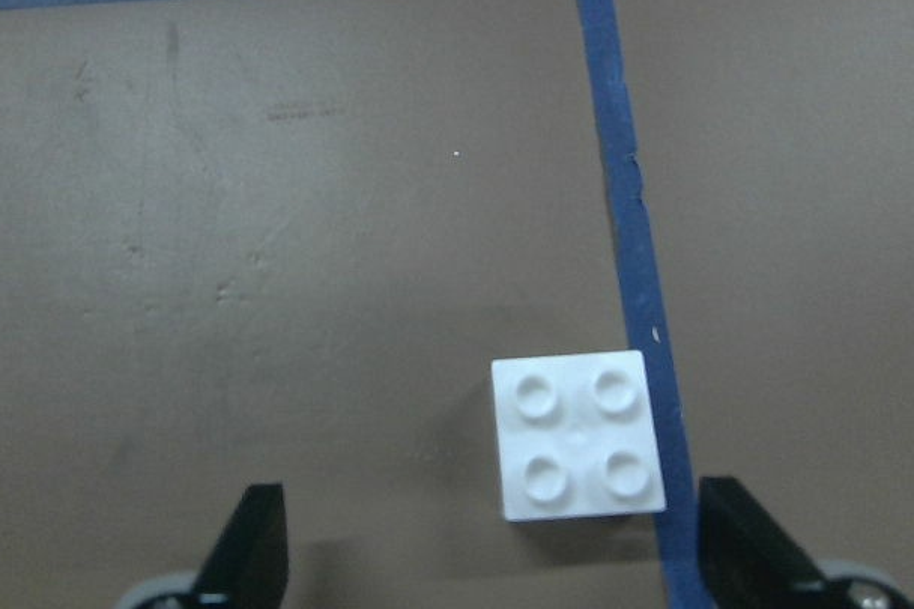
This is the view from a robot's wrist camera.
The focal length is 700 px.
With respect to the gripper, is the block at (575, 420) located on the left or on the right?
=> Right
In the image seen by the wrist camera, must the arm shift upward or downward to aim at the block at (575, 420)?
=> Up
